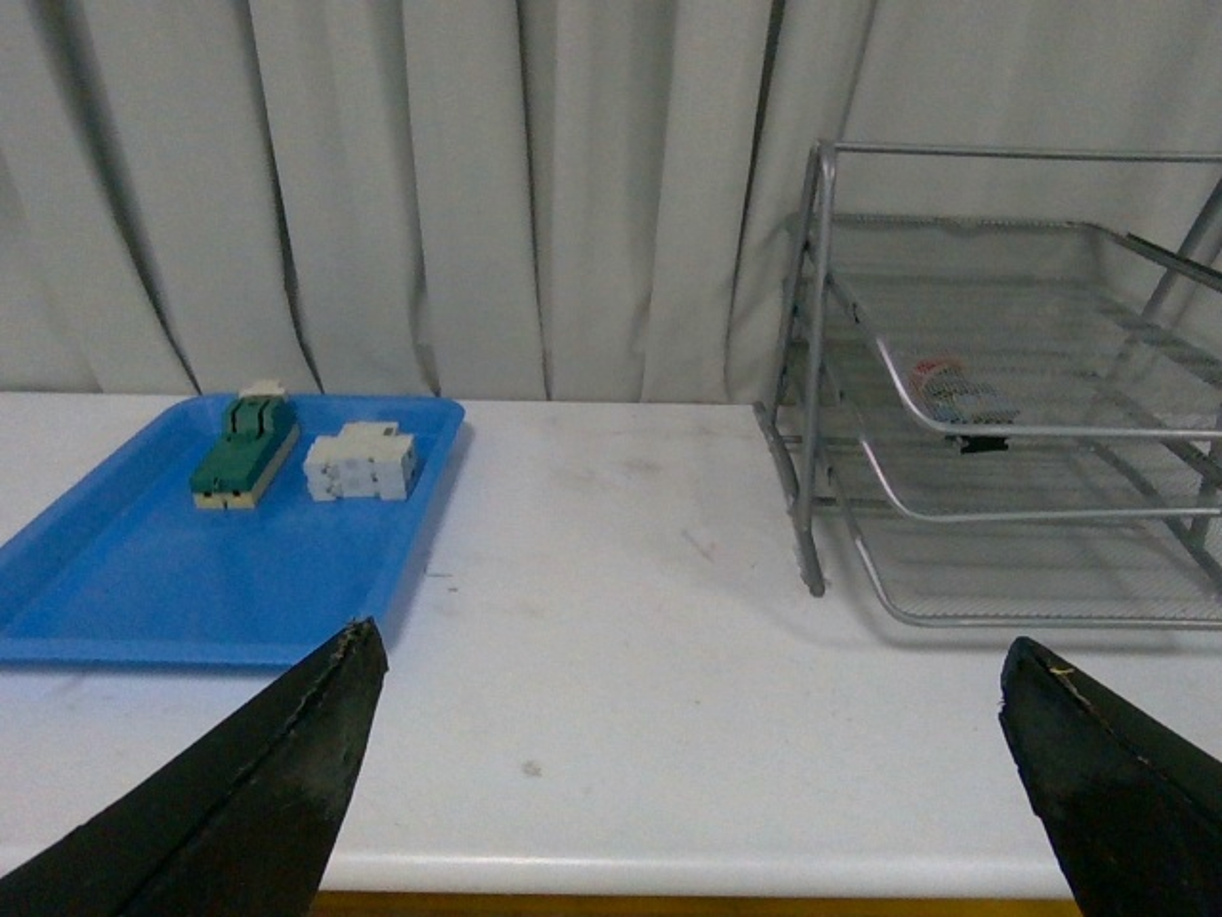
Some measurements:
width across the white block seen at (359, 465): 8.3 cm
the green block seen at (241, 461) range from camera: 58.5 cm
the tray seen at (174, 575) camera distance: 52.2 cm
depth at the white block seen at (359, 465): 58.0 cm
